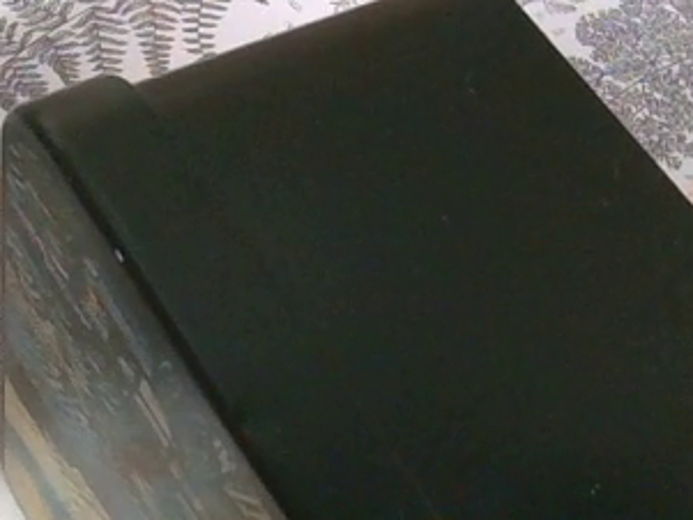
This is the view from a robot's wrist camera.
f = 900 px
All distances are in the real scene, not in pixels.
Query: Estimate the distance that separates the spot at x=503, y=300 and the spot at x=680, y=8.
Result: 38.5 cm
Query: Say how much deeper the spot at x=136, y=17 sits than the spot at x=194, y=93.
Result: 22.8 cm
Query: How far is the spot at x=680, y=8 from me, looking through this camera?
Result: 45.7 cm
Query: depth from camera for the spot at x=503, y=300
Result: 12.3 cm
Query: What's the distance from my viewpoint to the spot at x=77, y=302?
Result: 13.0 cm
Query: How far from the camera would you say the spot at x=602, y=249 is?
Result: 13.2 cm
